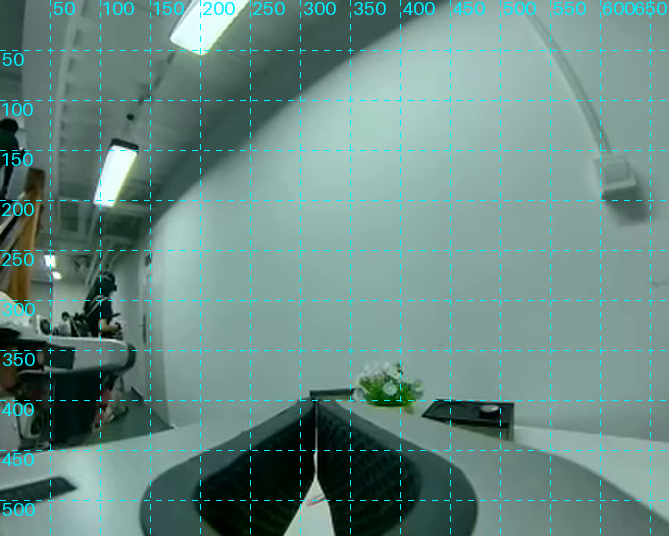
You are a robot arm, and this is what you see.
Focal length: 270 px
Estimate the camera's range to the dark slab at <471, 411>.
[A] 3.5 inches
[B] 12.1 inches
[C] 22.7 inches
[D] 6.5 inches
[C]
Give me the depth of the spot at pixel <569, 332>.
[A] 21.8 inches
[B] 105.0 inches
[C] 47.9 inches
[A]
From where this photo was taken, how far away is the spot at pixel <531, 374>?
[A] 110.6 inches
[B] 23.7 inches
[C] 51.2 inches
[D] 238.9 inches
[B]
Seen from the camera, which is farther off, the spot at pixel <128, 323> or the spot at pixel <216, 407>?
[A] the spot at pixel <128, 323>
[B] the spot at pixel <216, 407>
[A]
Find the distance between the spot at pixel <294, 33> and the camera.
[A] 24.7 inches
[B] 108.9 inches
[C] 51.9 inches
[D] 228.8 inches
[C]
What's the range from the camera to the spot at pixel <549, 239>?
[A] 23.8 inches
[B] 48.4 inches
[A]
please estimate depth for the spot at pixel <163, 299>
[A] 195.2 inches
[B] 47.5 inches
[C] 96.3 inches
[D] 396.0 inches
[C]
